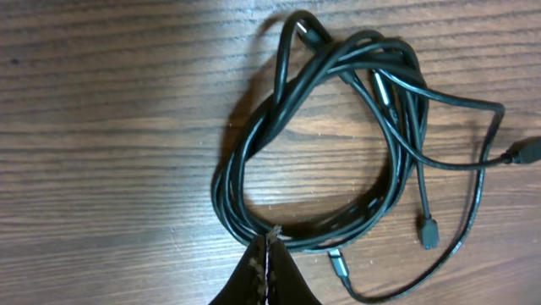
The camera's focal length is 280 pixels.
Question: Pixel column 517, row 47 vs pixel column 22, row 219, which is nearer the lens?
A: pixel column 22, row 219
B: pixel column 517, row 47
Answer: A

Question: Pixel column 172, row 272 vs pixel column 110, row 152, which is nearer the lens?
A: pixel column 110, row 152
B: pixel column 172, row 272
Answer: A

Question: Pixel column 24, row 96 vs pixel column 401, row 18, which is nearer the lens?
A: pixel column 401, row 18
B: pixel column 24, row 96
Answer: B

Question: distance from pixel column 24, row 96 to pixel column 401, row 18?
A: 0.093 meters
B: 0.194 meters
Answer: B

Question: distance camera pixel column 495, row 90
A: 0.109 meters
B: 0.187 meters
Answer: B

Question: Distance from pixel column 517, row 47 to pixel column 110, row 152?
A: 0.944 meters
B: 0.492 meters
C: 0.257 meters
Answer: C

